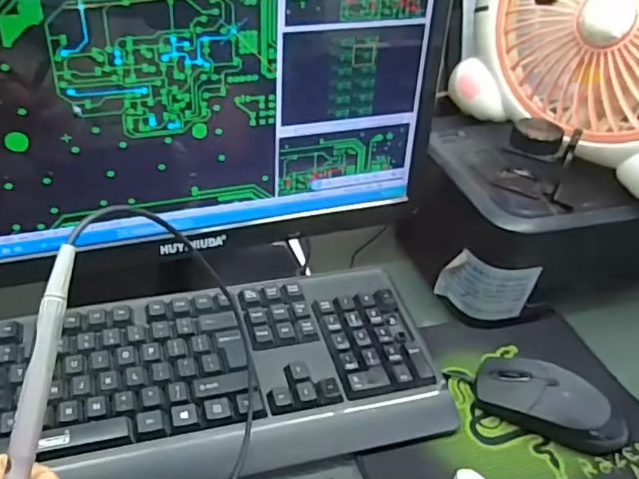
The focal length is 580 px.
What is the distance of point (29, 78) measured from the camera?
1.236 feet

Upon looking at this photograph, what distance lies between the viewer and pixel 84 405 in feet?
1.300

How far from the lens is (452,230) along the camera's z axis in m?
0.535

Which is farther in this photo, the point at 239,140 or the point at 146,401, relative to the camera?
the point at 239,140

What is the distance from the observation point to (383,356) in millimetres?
468

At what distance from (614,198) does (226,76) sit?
0.354 meters

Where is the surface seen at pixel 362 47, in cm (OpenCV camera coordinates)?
(3.1, -15.1, 46.3)

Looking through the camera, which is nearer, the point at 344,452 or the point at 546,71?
the point at 344,452

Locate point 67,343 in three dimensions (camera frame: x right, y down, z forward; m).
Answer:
(-0.194, 0.079, 0.426)

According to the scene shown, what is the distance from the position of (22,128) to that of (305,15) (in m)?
0.220

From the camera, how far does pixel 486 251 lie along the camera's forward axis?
1.668ft

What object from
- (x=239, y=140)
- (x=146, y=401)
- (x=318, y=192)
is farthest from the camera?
(x=318, y=192)

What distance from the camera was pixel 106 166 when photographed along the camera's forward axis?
42.8 centimetres

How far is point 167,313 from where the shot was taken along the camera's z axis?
18.30 inches

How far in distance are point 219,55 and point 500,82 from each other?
0.926 feet

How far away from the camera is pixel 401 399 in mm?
448

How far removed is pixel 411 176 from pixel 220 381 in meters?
0.255

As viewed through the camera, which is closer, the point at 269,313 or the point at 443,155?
the point at 269,313

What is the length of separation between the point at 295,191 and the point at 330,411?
18.6cm

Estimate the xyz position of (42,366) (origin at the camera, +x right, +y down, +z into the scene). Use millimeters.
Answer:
(-110, 50, 219)

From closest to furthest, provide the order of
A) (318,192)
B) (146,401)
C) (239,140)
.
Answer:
(146,401), (239,140), (318,192)

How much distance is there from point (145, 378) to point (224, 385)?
0.059 meters

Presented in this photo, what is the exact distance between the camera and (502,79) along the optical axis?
0.562m
